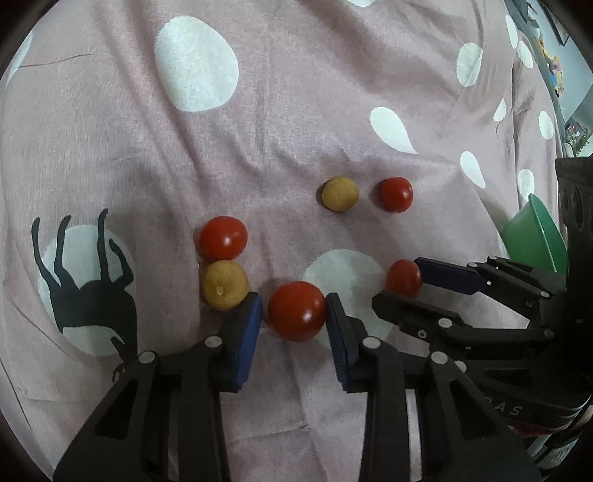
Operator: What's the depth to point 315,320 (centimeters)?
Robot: Seen from the camera, point 315,320 lies at a depth of 10.5 cm.
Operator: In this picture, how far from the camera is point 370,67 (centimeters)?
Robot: The z-distance from the camera to point 370,67 is 15.8 cm.
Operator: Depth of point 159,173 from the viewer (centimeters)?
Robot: Along the camera's viewing axis, point 159,173 is 9.3 cm out.
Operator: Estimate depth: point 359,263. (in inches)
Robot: The depth of point 359,263 is 6.0 in.
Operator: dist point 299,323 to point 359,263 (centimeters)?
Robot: Point 359,263 lies at a distance from point 299,323 of about 6.9 cm.
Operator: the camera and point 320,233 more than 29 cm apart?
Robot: No
